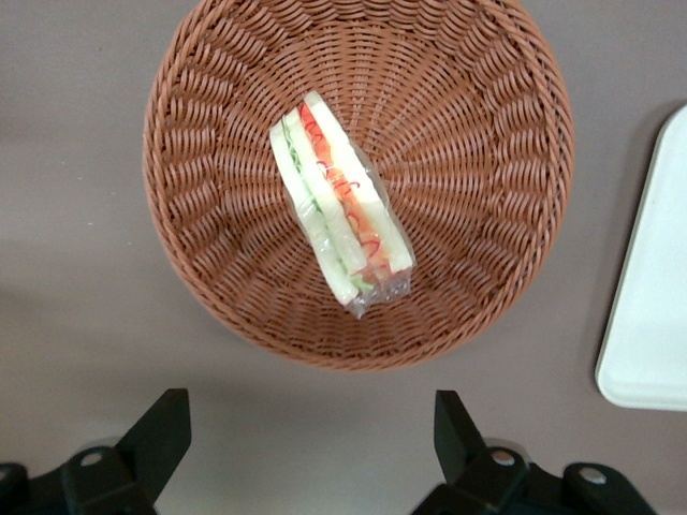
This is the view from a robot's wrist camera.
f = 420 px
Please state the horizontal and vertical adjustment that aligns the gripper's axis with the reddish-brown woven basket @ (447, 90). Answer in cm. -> 8.6 right, 15.2 up
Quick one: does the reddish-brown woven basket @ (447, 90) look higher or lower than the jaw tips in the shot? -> higher
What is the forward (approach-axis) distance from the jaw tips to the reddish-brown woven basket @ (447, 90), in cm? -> 16.4
